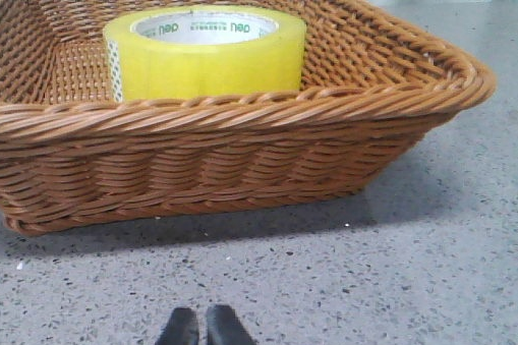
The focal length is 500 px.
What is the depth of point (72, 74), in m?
0.379
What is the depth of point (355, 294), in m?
0.195
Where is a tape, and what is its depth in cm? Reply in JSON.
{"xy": [200, 50], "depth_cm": 24.2}
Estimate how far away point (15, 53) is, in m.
0.317
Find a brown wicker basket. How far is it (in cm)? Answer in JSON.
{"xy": [271, 145], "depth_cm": 19.6}
